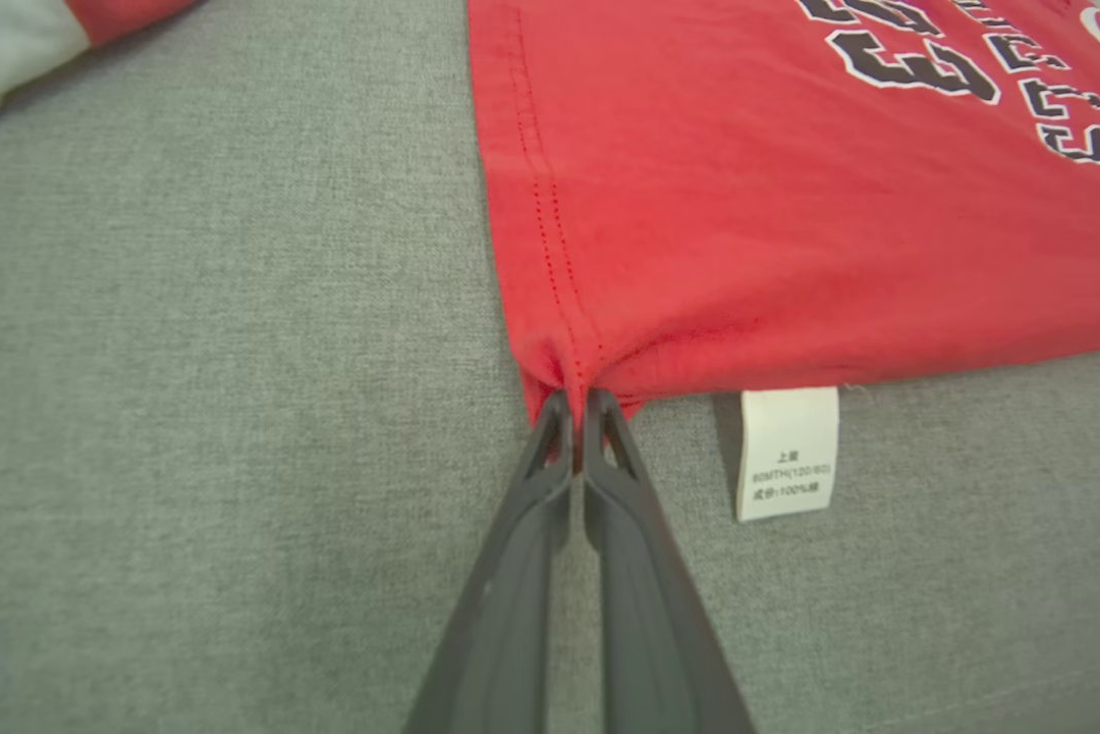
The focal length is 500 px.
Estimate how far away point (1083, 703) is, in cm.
11.7
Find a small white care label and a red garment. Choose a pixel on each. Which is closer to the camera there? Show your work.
Small white care label: pixel (788, 416), depth ≈ 12.0 cm
Red garment: pixel (829, 192), depth ≈ 15.4 cm
Comparison: 12.0 < 15.4
Closer to the camera: small white care label
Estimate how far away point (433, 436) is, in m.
0.11
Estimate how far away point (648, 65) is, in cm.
16.6
